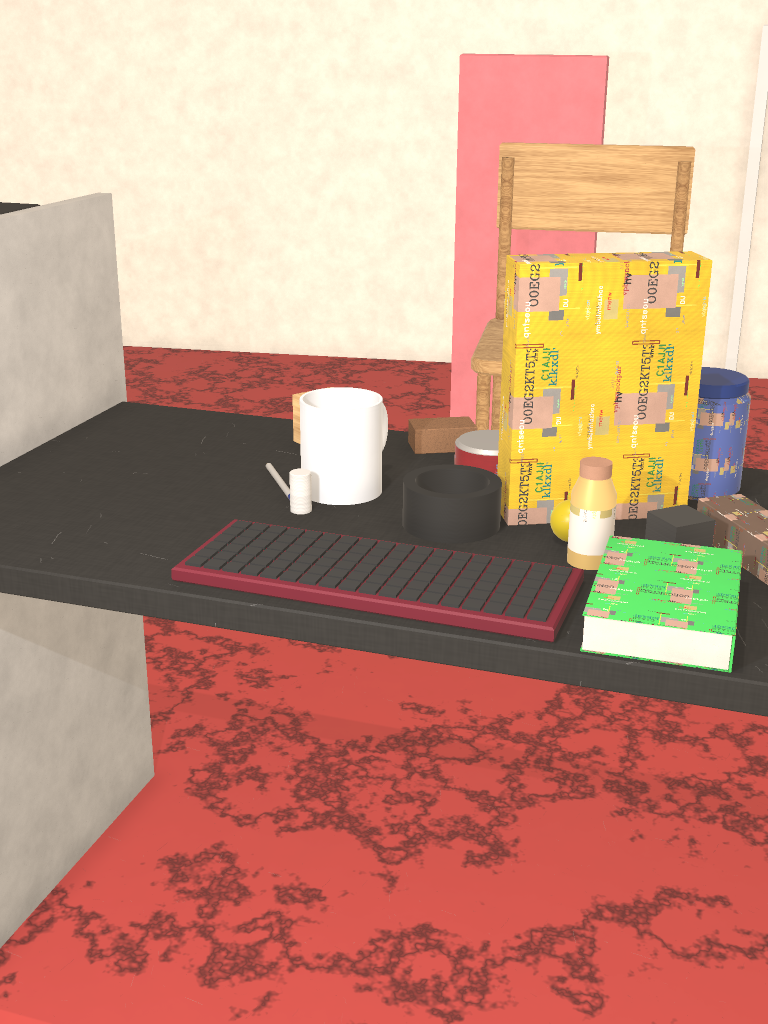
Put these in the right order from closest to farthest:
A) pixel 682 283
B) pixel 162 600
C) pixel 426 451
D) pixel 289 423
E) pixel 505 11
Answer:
pixel 162 600 < pixel 682 283 < pixel 426 451 < pixel 289 423 < pixel 505 11

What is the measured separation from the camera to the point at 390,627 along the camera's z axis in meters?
1.056

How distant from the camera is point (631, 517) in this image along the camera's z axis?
128.6cm

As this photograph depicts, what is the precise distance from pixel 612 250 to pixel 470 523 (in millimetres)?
3034

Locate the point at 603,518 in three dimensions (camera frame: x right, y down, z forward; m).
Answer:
(0.205, 0.006, 1.148)

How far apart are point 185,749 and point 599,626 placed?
1135 millimetres

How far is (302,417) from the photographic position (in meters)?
1.312

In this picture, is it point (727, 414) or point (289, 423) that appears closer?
point (727, 414)

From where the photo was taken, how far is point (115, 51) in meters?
4.101

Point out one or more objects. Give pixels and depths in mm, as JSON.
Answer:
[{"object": "cylinder", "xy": [300, 491], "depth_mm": 1284}, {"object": "book", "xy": [664, 603], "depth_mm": 1022}]

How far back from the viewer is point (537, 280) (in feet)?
3.864

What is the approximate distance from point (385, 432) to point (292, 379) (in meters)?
2.708

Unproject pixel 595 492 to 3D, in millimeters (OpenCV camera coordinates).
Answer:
(196, -18, 1141)

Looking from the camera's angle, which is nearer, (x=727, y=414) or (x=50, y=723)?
(x=727, y=414)

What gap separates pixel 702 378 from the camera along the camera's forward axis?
51.83 inches

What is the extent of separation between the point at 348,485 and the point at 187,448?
27.5 centimetres

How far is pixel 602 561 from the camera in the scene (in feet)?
3.615

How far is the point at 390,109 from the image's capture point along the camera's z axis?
4011mm
